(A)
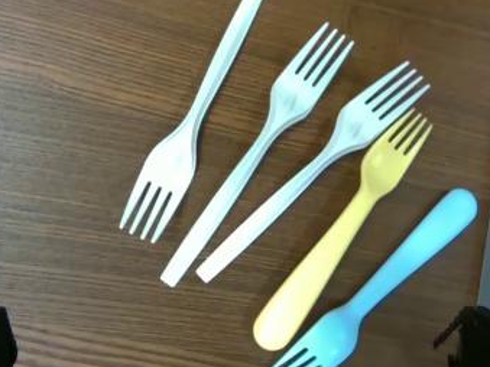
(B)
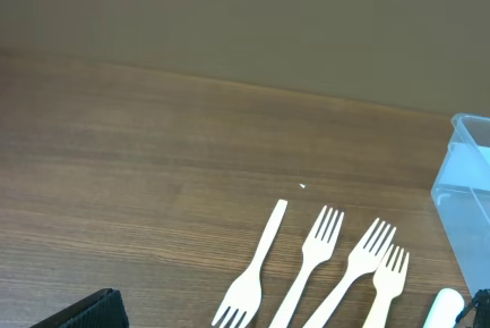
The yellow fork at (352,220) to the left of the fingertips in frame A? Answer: No
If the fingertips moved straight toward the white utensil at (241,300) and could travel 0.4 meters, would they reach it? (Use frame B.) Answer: Yes
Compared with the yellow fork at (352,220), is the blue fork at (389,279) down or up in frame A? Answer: Down
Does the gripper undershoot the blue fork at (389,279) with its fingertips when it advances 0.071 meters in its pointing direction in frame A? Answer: Yes
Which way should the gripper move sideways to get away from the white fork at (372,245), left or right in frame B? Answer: Left
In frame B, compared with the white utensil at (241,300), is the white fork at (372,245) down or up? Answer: Up
